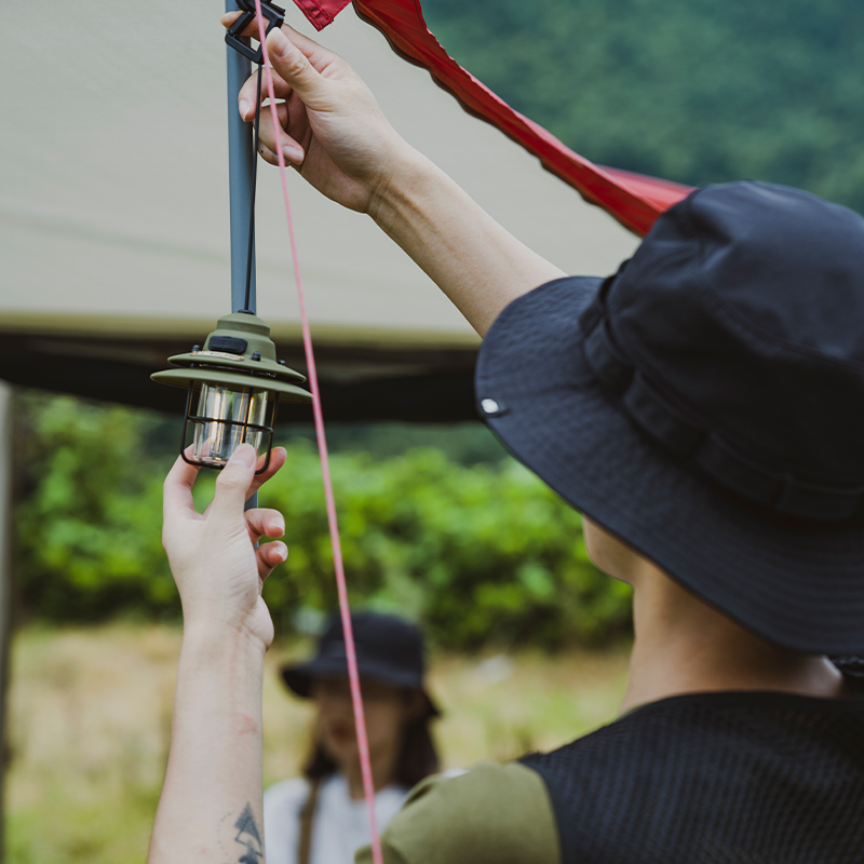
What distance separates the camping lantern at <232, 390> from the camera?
101.5 centimeters
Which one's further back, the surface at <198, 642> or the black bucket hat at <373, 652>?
the black bucket hat at <373, 652>
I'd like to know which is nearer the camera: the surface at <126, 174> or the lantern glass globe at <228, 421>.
the lantern glass globe at <228, 421>
